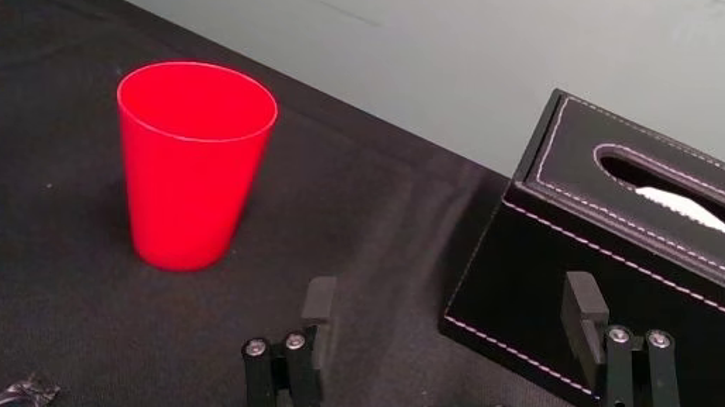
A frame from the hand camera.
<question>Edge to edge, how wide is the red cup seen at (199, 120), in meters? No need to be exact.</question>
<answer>0.05 meters</answer>
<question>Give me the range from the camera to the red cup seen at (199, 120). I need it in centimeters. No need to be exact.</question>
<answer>27 centimeters</answer>
